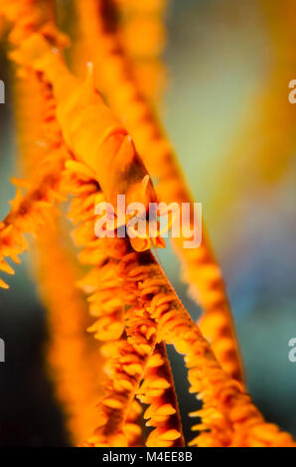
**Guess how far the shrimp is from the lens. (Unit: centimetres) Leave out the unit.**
4.1

